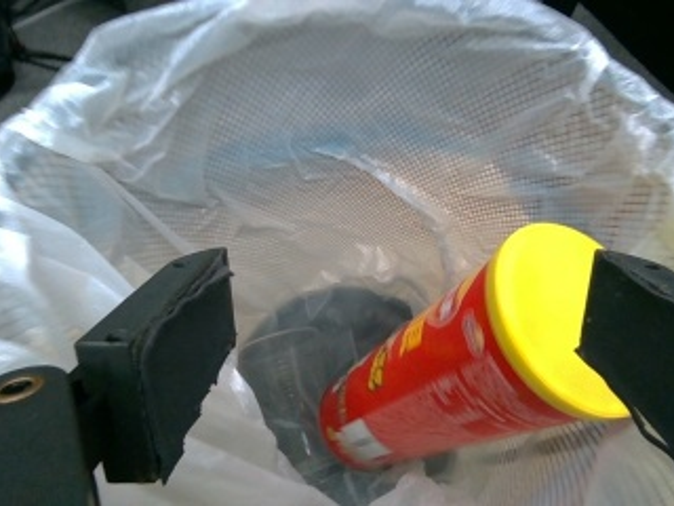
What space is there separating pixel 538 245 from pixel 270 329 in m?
0.23

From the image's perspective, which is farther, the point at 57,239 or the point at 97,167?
the point at 97,167

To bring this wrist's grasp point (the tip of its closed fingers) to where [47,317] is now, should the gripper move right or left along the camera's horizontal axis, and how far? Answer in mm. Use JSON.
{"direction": "left", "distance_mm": 98}

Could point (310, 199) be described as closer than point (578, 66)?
No

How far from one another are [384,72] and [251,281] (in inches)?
6.47

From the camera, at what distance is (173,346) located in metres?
0.08

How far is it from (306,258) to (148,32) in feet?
0.63

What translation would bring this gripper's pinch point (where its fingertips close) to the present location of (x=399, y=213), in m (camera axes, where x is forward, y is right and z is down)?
(0.181, 0.022, -0.033)

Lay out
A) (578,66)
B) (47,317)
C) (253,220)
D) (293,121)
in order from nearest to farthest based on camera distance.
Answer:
(47,317) < (578,66) < (293,121) < (253,220)

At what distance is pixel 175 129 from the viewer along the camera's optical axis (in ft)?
0.63

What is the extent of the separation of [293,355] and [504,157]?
0.668ft

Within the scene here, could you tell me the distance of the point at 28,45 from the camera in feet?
4.88

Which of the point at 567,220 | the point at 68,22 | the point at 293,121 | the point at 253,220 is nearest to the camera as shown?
the point at 567,220

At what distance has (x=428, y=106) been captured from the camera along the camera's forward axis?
0.23 m

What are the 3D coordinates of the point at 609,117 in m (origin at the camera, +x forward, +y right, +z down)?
(0.170, 0.106, -0.053)

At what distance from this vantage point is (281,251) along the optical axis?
0.32 m

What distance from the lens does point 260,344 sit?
339 millimetres

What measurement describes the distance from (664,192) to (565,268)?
5.0 cm

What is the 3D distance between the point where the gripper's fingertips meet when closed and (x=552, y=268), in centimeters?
6.0

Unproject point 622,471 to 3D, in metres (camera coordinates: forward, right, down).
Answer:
(0.146, 0.096, 0.074)

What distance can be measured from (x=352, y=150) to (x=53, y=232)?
0.16 metres

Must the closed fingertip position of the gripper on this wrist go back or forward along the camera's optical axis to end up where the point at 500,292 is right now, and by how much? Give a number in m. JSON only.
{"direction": "forward", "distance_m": 0.027}

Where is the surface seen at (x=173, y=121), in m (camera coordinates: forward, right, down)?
(0.189, -0.065, -0.053)

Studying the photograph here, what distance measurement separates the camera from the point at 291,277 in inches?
13.28

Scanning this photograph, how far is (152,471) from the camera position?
71 millimetres

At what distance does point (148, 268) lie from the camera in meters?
0.21

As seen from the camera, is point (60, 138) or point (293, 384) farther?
point (293, 384)
